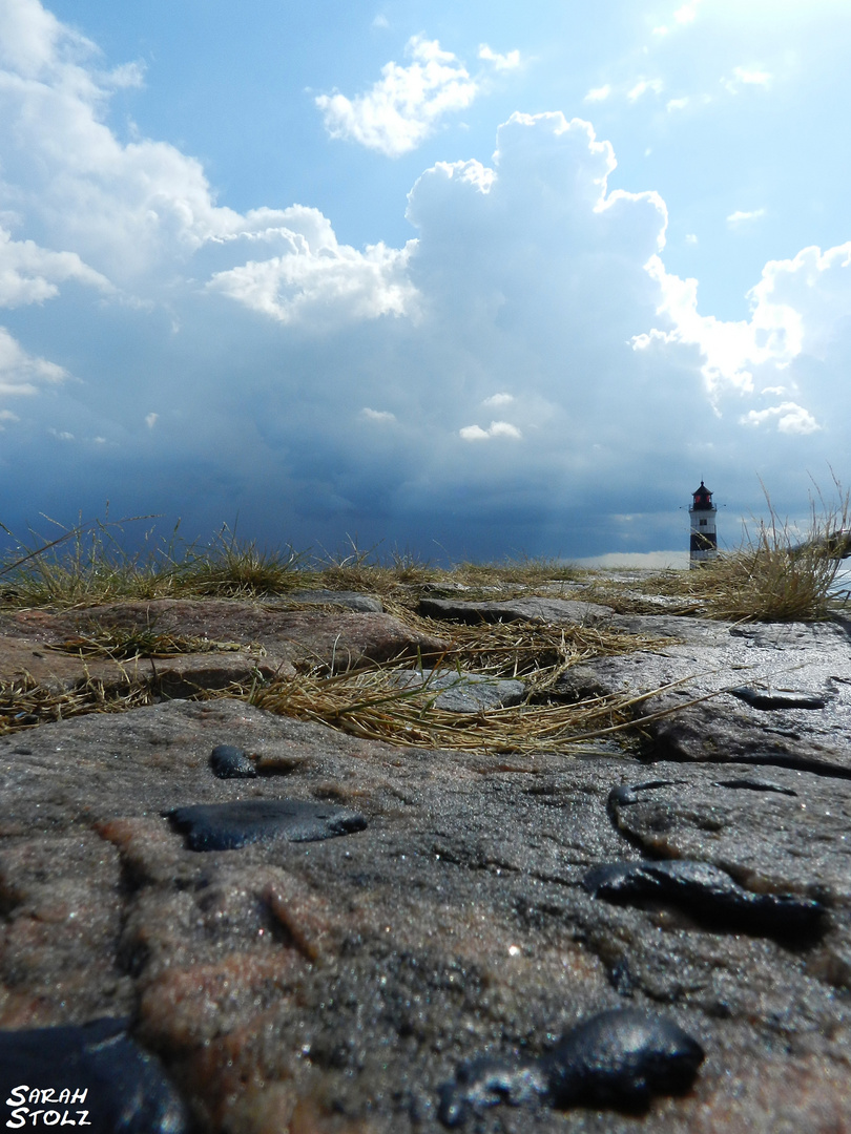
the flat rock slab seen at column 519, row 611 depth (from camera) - 131.0 cm
